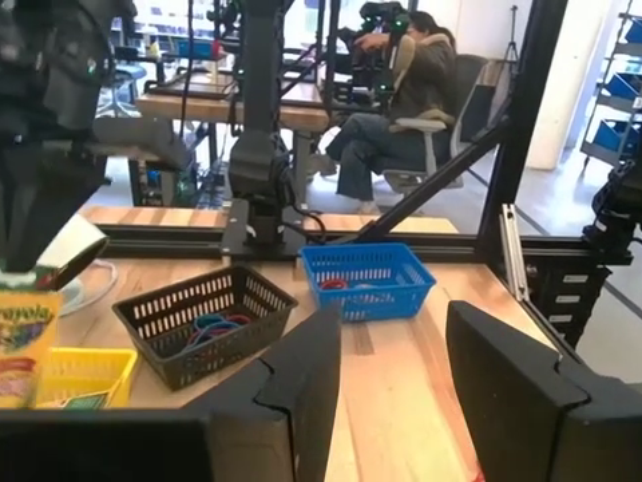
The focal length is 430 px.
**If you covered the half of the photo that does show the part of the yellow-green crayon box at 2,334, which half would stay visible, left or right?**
right

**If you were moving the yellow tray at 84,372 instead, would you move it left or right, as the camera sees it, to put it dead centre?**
right

